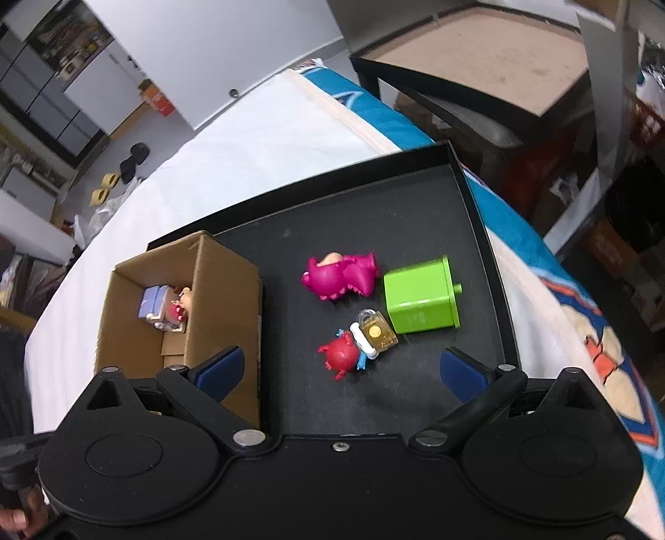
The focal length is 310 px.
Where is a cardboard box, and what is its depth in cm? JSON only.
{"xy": [227, 291], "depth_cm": 24.1}
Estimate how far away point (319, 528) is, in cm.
3.5
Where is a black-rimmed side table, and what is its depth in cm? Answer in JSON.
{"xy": [478, 54], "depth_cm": 39.6}
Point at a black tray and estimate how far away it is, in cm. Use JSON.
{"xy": [374, 216], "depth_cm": 30.3}
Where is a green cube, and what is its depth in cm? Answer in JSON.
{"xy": [420, 297], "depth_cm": 21.1}
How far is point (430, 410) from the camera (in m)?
0.221
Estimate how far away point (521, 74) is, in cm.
34.3
